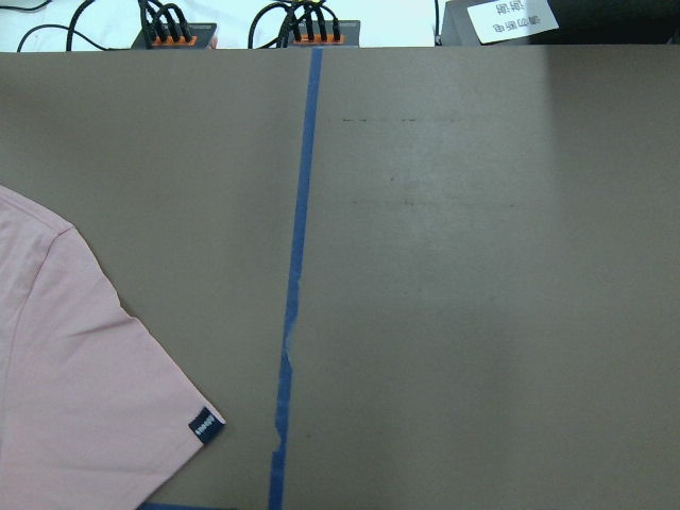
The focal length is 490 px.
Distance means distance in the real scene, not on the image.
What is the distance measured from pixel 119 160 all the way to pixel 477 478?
1.302ft

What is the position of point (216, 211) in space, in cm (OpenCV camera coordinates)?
(-10.8, -3.6, 42.3)

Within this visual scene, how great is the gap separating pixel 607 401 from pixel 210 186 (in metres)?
0.355

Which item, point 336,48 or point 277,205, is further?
point 336,48

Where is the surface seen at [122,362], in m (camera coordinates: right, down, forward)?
(-0.173, 0.087, 0.389)

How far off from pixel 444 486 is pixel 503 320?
12.7 cm

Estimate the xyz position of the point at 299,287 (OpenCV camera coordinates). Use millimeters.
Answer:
(-34, 27, 396)

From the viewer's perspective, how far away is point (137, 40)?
0.581m

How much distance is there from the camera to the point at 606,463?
337 millimetres

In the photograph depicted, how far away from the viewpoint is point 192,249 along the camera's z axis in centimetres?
41.5

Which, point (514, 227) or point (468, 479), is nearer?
point (468, 479)

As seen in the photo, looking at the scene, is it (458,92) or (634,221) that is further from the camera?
(458,92)

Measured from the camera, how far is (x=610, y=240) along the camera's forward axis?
0.387 metres

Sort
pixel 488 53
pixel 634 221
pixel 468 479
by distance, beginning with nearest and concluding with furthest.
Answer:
pixel 468 479
pixel 634 221
pixel 488 53

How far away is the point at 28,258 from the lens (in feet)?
1.391

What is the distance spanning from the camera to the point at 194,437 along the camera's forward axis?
366 millimetres

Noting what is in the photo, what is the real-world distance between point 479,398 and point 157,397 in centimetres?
24.3

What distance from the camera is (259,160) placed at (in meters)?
0.435

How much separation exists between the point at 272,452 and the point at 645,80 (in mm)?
440

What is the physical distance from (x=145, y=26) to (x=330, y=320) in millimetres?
412

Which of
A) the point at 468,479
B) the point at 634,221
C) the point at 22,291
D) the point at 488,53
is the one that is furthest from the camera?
the point at 488,53

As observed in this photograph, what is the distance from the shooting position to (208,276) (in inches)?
15.97

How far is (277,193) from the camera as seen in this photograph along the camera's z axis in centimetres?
42.4
